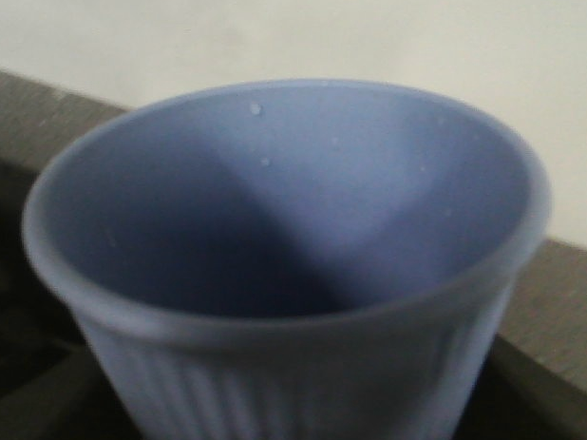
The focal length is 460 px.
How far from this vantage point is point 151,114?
10.4cm

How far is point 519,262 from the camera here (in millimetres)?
68

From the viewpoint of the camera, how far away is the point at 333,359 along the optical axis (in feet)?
0.182

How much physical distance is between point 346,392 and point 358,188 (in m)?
0.067

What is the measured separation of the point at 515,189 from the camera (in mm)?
86

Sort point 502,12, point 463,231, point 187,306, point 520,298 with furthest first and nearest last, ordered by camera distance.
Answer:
point 520,298 → point 502,12 → point 187,306 → point 463,231

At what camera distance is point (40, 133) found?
0.379m

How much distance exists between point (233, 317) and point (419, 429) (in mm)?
65

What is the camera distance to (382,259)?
12.3 cm

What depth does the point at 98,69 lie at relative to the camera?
39.0 cm

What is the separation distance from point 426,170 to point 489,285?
4.8cm

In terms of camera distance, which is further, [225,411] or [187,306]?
[187,306]

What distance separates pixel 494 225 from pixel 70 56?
0.399 meters

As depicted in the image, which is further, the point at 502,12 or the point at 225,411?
the point at 502,12

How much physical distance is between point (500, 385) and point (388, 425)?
2.3 centimetres

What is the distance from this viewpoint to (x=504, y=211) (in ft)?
0.286

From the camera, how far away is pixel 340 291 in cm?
13.3

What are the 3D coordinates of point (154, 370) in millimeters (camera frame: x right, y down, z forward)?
(-18, 19, 61)

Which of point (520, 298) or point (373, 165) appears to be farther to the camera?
point (520, 298)

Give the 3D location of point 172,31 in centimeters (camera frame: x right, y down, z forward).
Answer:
(-8.9, -13.8, 34.1)

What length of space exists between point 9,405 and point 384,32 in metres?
0.281

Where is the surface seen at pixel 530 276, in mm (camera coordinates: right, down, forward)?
(168, 40, 331)

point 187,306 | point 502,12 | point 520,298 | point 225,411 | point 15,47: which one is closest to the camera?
point 225,411
